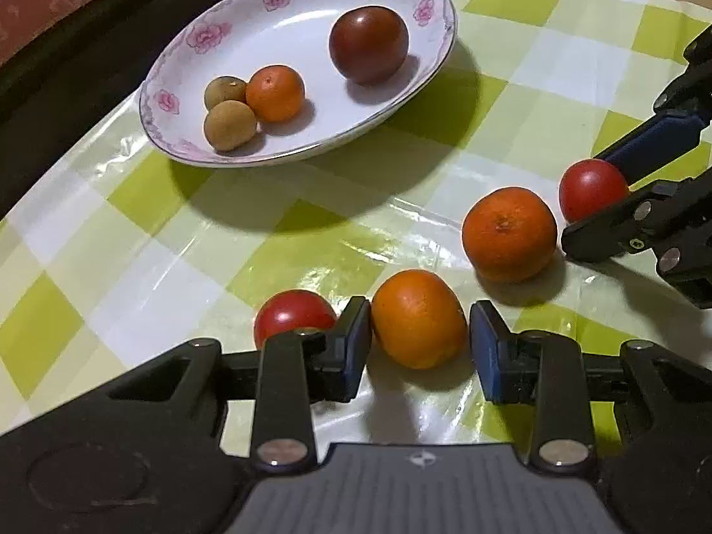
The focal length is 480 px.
Operator: In the picture, does the path from the larger orange at (508, 233) to the dark red tomato at (367, 45) go down or up?
Robot: Up.
Operator: To bring the floral white plate at (186, 53) to the dark red tomato at (367, 45), should the robot move it toward the left or the right side of the image?
Robot: Right.
Operator: Would getting the larger orange at (508, 233) to the floral white plate at (186, 53) involve moving it closer to the camera or farther from the camera?
Robot: Farther.
Operator: Is the width of the larger orange at (508, 233) too great for fingers that open to 2 centimeters?
Robot: Yes.
Operator: I'm trying to figure out the layout here. Is the larger orange at (508, 233) on the left or the right of the floral white plate at (186, 53) in the photo?
Robot: Right.
Operator: Which way, up or down in the image, would the floral white plate at (186, 53) have to slide to end up at the larger orange at (508, 233)?
Robot: Down.
